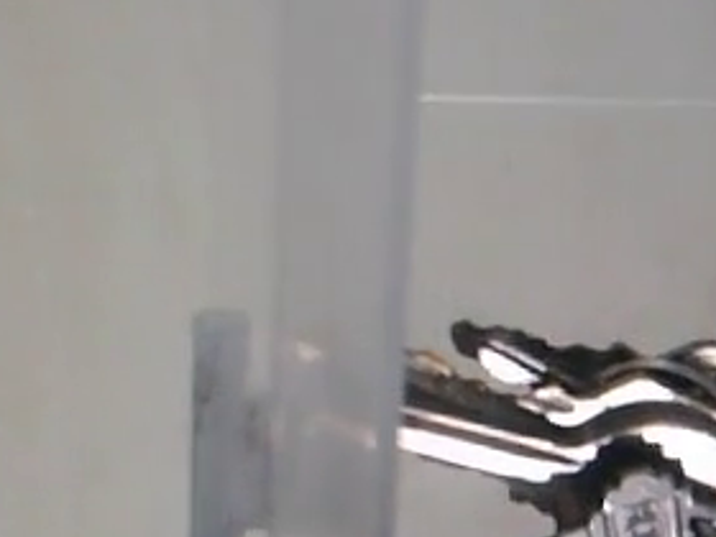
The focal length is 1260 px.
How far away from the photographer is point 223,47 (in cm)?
29.6

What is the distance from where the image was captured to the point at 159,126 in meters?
0.295

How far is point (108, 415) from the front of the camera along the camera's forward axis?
298 mm

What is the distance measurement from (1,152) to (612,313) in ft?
0.508

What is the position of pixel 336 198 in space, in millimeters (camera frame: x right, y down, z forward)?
(-5, -17, 303)

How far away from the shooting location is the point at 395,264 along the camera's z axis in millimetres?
308

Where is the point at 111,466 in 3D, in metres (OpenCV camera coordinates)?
(-0.059, 0.048, 0.299)

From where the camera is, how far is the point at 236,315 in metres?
0.302

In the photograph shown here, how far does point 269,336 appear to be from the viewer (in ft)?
0.994

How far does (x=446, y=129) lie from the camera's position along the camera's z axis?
308 millimetres

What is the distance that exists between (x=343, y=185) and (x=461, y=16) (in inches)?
1.92

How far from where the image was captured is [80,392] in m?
0.296

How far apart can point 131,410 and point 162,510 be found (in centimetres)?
2.6

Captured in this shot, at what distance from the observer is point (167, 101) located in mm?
295

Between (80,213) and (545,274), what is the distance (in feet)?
0.378

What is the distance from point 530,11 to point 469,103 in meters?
0.026

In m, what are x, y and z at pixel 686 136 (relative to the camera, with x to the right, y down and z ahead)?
(0.082, -0.033, 0.322)
